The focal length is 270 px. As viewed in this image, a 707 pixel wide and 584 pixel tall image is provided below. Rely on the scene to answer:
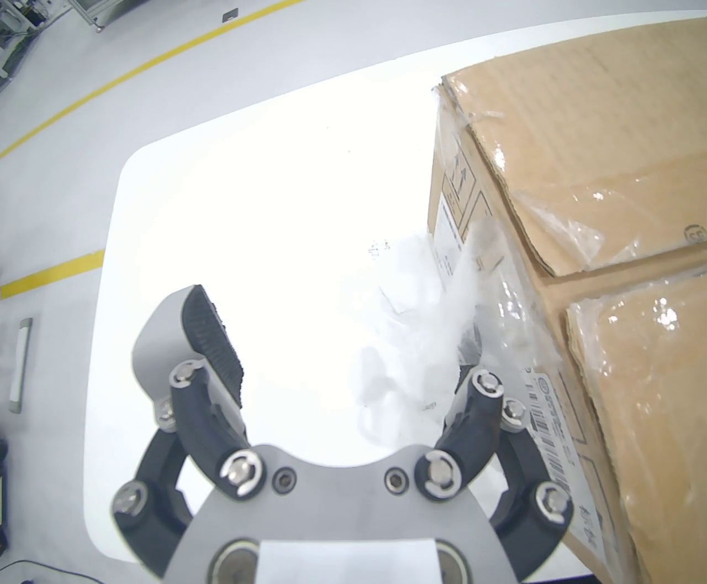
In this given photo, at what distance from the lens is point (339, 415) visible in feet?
0.84

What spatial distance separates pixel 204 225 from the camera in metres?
0.36

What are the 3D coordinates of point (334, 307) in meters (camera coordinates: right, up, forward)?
(-0.010, -0.014, 0.284)

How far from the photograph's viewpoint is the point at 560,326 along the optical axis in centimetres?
9.1

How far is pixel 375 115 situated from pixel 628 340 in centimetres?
35.9

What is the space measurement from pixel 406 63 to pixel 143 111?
6.150 feet

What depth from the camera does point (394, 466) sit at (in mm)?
63

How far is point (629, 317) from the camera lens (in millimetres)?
83

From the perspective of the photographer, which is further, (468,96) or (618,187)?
(468,96)

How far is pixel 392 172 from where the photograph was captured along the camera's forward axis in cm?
30.9

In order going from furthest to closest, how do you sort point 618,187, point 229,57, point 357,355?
1. point 229,57
2. point 357,355
3. point 618,187

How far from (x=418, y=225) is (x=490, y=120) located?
0.17m

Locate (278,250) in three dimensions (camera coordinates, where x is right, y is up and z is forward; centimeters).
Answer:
(-7.9, 5.3, 31.8)

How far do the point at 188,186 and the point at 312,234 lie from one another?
0.23m

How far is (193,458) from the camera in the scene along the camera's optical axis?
0.07 meters

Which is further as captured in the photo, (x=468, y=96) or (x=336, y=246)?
(x=336, y=246)

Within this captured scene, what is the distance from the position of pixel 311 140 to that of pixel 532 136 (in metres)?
0.30

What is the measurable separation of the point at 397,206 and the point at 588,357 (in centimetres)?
24.6

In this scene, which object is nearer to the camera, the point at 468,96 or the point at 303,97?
the point at 468,96

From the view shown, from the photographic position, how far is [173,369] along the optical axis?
8.5cm

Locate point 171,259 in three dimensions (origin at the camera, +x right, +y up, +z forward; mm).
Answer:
(-236, 48, 354)

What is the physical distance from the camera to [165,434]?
7.9cm

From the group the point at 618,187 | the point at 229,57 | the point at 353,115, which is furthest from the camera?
the point at 229,57
